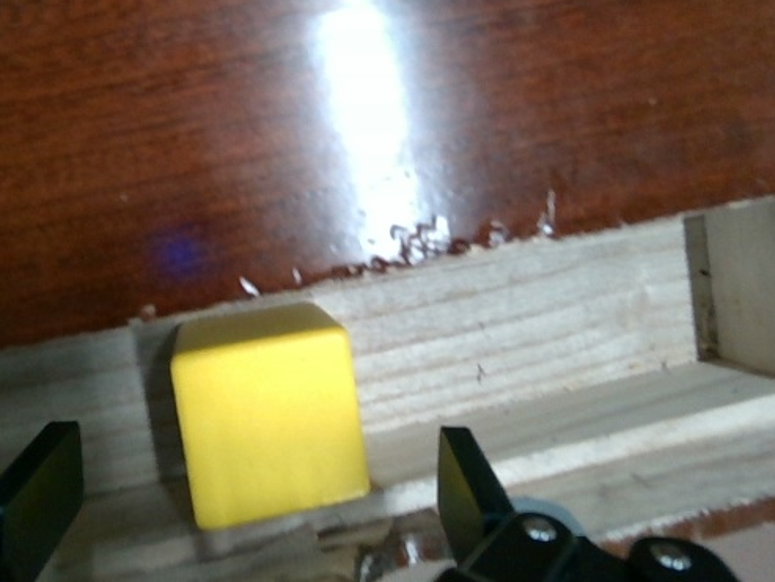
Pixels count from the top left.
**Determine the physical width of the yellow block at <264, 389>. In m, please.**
0.049 m

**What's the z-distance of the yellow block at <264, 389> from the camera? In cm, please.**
16.7 cm

